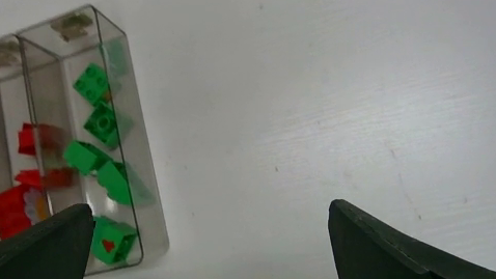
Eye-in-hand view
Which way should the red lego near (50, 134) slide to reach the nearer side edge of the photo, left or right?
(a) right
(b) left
b
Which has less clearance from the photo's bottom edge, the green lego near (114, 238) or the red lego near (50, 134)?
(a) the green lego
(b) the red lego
a
